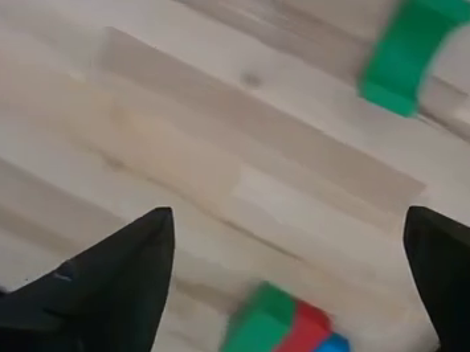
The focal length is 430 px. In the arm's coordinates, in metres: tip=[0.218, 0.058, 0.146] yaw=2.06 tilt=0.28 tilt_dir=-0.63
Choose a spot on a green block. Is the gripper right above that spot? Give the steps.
Green block: at (433, 12)
Spot straight below the gripper: (347, 65)
Error right in the image ≈ 0.038 m
Error up in the image ≈ 0.034 m
Image right, in the arm's axes = (cos(yaw), sin(yaw)) = (cos(2.06), sin(2.06)) = (-0.470, 0.883)
Image up, in the arm's axes = (-sin(yaw), cos(yaw)) = (-0.883, -0.470)
Move = error right * image right + error up * image up = 0.038 * (-0.470, 0.883) + 0.034 * (-0.883, -0.470) = (-0.048, 0.018) m
Target = tip + move = (0.218, 0.058) + (-0.048, 0.018) = (0.170, 0.076) m
Length of the move = sqrt((-0.048)^2 + 0.018^2) = 0.051 m
Lined up (within 0.02 m)? 0.051 >= 0.02, so no
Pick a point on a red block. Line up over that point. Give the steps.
Red block: at (311, 323)
Spot straight below the gripper: (347, 65)
Error right in the image ≈ -0.007 m
Error up in the image ≈ -0.185 m
Image right, in the arm's axes = (cos(yaw), sin(yaw)) = (cos(2.06), sin(2.06)) = (-0.470, 0.883)
Image up, in the arm's axes = (-sin(yaw), cos(yaw)) = (-0.883, -0.470)
Move = error right * image right + error up * image up = -0.007 * (-0.470, 0.883) + (-0.185) * (-0.883, -0.470) = (0.167, 0.081) m
Target = tip + move = (0.218, 0.058) + (0.167, 0.081) = (0.385, 0.139) m
Length of the move = sqrt(0.167^2 + 0.081^2) = 0.186 m
Lined up before the move (within 0.02 m)? 0.186 >= 0.02, so no
